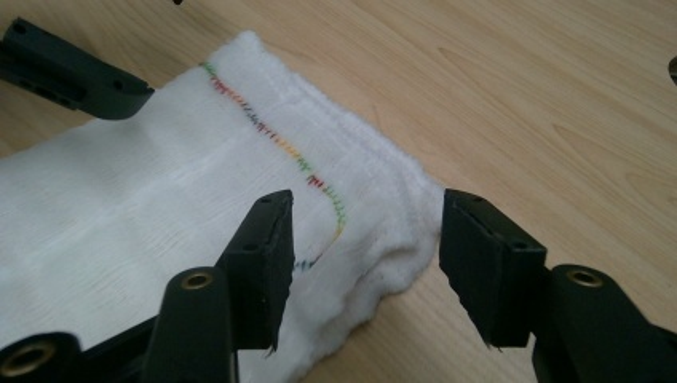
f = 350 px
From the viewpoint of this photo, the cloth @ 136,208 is 0.142 m away.
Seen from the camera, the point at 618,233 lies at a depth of 0.150 m.
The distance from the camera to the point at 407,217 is 0.140 m.
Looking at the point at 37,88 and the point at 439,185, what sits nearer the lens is the point at 37,88.
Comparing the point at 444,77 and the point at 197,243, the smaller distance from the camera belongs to the point at 197,243.
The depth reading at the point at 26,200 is 0.141 m.
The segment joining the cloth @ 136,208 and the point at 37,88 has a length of 0.052 m.
